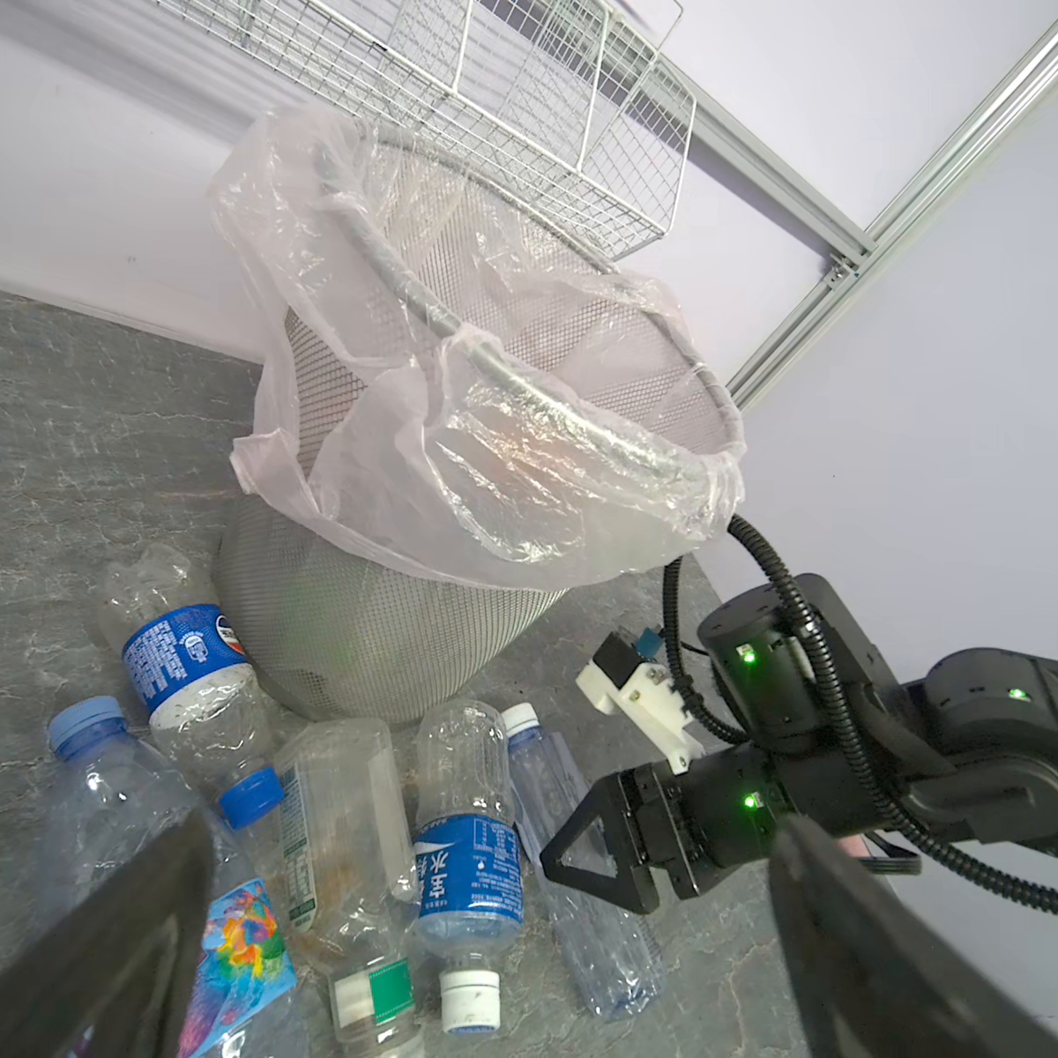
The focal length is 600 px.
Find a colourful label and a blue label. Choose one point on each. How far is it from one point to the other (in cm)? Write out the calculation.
Colourful label: at (243, 975), depth ≈ 25.6 cm
Blue label: at (466, 846), depth ≈ 33.6 cm
Difference across the image ≈ 9.6 cm
Depth difference = 33.6 - 25.6 = 8.0 cm
Distance = sqrt(difference across the image^2 + depth difference^2) = sqrt(9.6^2 + 8.0^2) = 12.5 cm
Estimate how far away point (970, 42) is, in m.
0.629
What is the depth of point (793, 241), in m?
0.755
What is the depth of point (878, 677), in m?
0.283
